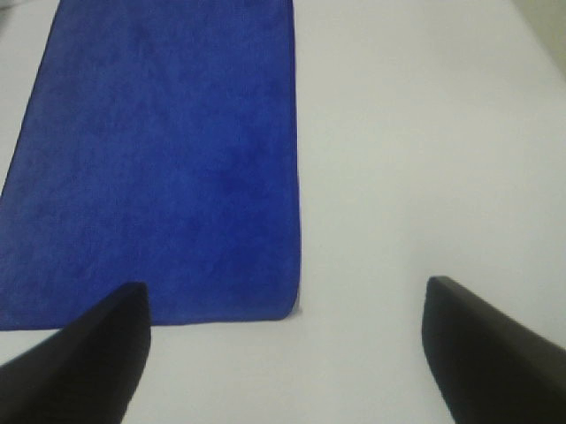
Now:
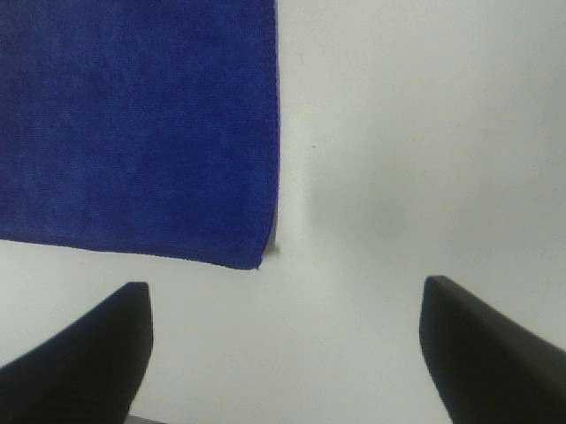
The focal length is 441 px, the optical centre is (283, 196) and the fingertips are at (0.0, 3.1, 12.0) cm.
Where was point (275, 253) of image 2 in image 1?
[299, 314]
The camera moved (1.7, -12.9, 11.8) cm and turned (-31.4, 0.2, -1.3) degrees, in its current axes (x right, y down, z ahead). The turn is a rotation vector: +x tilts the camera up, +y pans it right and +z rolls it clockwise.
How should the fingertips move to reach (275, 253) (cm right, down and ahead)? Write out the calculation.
In image 1: (299, 314)
Lens distortion: small
With the camera's turn undone = (299, 314) rotated by (31.4, -0.2, 1.3) degrees = (298, 66)
Parallax in y = 66 - 253 = -187 px
Pixels from centre = 66 - 196 = -130 px
Depth = (focal length · move down - pixels from centre · move ahead) / parallax = (441 · (-12.9) - (-130) · 11.8) / (-187) = (-5688.9 - (-1534)) / (-187) = -4154.9 / (-187) = 22.2 cm
Right of the camera = (x - centre x) · depth / focal length = (275 - 283) · 22.2 / 441 = -0.4 cm
Down from the camera = (y - centre y) · depth / focal length = (253 - 196) · 22.2 / 441 = 2.9 cm
From the fingertips = (right, down, depth) - fingertips = (-0.4, 2.9, 22.2) - (0.0, 3.1, 12.0) = (-0.4, -0.2, 10.2) cm
Between the fingers? no
